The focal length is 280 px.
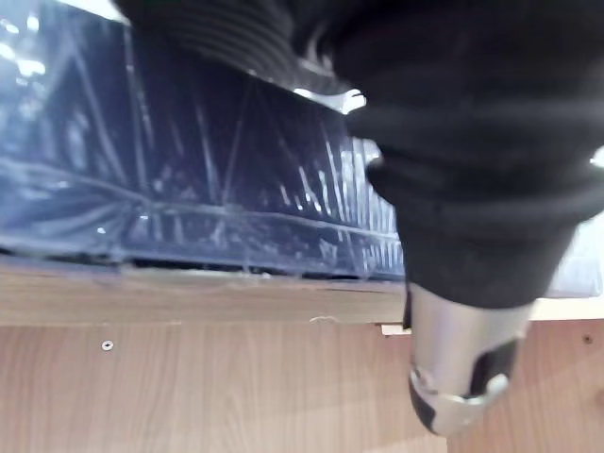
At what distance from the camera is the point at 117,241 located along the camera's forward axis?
62mm

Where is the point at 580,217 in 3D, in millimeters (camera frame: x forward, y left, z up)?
(44, -42, 3)

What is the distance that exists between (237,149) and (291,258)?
32 millimetres

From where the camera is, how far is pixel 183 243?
0.068 meters

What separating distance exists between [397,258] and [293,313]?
42 mm

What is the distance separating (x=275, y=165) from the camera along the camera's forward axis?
0.237ft

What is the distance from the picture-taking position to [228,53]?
6.5cm

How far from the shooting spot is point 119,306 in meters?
0.081

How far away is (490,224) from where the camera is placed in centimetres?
4.6

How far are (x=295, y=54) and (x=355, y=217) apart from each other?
0.050 metres

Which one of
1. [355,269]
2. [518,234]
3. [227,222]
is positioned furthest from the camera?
[355,269]

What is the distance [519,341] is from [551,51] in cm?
5.3

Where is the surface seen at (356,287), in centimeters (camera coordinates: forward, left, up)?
(9.1, -1.5, -1.7)

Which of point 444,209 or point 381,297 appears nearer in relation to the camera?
point 444,209

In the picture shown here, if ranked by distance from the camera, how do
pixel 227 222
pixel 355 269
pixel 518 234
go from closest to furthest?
pixel 518 234, pixel 227 222, pixel 355 269

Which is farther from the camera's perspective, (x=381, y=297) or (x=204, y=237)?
(x=381, y=297)

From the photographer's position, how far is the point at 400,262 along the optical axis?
0.321 feet

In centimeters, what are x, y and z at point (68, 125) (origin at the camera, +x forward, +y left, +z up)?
(5.0, 4.2, 1.9)

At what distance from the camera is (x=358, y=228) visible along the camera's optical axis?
96mm

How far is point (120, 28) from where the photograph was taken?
0.055 metres

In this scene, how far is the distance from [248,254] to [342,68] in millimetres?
47

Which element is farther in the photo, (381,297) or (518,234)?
(381,297)

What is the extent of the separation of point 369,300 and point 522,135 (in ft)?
0.235
